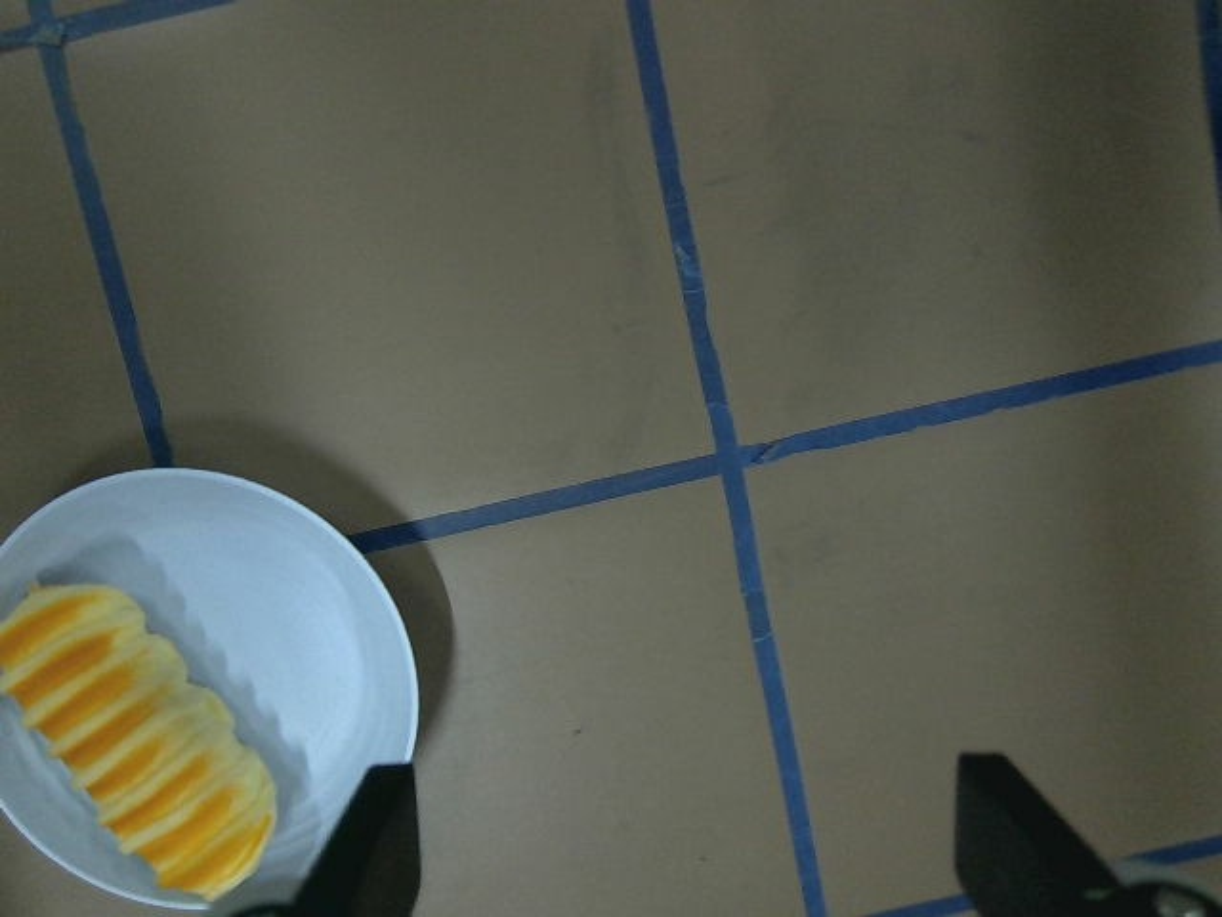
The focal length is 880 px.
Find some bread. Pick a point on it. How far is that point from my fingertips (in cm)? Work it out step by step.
Where the fingertips would meet: at (682, 784), depth ≈ 16.0 cm
Bread: at (146, 740), depth ≈ 36.4 cm
Forward = object depth - fingertip depth = 36.4 - 16.0 = 20.4 cm
Right of the fingertips ≈ -20.8 cm
Down from the fingertips ≈ 5.9 cm
Distance = sqrt(forward^2 + right^2 + down^2) = sqrt(20.4^2 + (-20.8)^2 + 5.9^2) = 29.7 cm
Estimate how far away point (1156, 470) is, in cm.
40.3
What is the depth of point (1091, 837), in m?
0.428
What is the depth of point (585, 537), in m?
0.401
